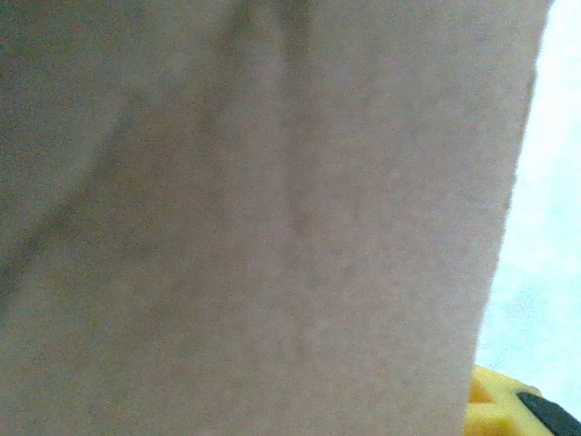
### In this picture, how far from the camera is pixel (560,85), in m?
~0.225 m.

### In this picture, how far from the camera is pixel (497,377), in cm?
~7.0 cm.

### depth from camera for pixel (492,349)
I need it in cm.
~25.7 cm.

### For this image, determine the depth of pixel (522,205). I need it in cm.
~23.9 cm.

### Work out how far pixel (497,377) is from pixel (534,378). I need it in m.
~0.250 m.

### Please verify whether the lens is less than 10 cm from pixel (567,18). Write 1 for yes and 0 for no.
0

